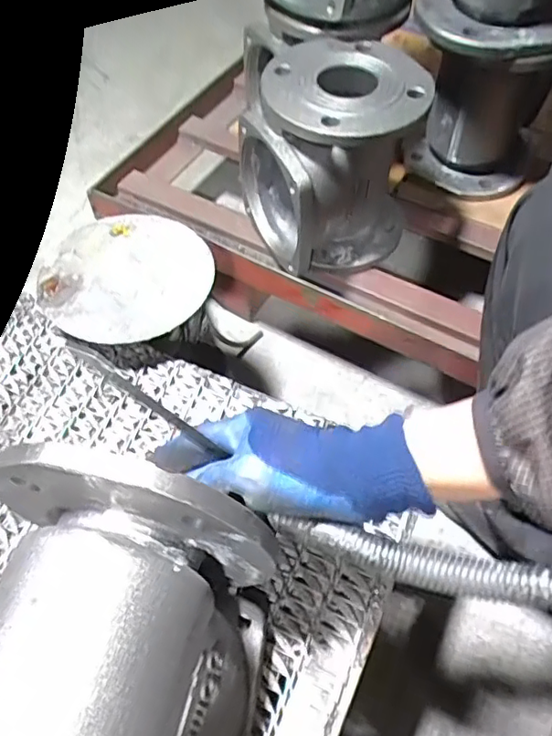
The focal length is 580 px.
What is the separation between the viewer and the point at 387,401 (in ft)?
2.552

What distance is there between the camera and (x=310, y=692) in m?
0.404

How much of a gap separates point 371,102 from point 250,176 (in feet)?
0.623

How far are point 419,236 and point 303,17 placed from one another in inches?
13.01

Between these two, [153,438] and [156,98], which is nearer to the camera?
[153,438]

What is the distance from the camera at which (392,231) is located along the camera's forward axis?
77.0cm

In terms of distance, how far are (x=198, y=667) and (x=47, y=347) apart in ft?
1.184

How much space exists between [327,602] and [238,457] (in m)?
0.182

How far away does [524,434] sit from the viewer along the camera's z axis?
267 mm

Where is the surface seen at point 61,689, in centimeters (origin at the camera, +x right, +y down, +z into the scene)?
(-9.7, 14.6, 26.4)

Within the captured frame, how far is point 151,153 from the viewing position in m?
0.880

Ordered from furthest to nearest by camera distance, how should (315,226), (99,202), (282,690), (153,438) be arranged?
1. (99,202)
2. (315,226)
3. (153,438)
4. (282,690)

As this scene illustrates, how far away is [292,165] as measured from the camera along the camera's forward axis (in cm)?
58.4

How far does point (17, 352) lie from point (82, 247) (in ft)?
0.401

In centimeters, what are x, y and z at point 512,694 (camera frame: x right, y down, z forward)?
(23.3, 32.3, 57.7)

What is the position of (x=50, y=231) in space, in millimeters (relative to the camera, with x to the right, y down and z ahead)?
(-366, -222, 951)

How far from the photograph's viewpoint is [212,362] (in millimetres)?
701

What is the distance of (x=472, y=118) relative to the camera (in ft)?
2.589

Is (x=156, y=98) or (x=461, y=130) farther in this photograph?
(x=156, y=98)

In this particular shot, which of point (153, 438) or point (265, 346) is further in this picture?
point (265, 346)

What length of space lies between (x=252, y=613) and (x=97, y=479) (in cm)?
18.5

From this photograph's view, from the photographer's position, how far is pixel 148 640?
28.7cm

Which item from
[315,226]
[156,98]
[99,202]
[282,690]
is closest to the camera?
[282,690]
